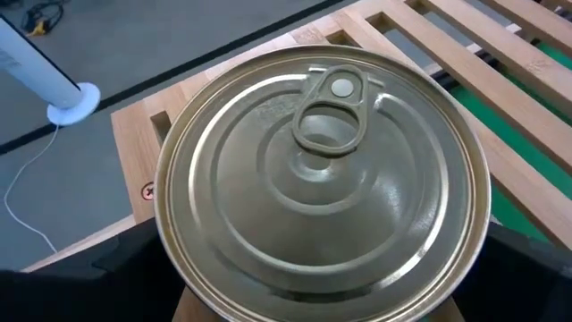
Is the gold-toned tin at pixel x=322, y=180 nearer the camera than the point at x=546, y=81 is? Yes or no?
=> Yes
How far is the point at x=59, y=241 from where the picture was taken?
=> 122.9 centimeters
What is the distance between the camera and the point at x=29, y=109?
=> 164.2 centimeters
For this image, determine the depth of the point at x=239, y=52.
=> 165.9 centimeters
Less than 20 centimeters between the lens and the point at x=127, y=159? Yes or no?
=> Yes
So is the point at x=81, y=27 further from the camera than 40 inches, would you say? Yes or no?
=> Yes
